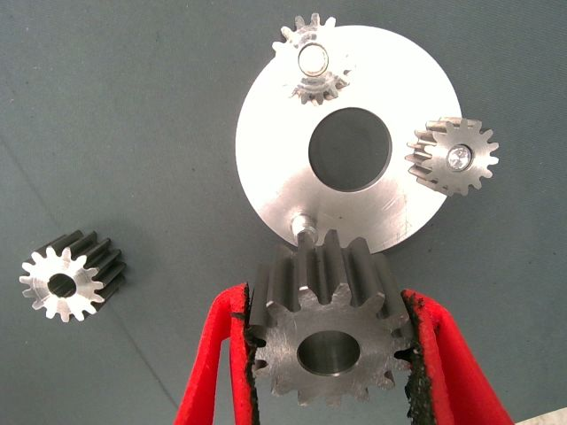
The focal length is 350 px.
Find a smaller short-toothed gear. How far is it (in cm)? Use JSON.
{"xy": [312, 59], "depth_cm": 17.4}
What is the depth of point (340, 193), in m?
0.218
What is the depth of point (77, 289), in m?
0.206
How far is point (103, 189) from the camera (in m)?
0.222
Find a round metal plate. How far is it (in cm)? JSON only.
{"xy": [399, 83], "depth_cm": 20.0}
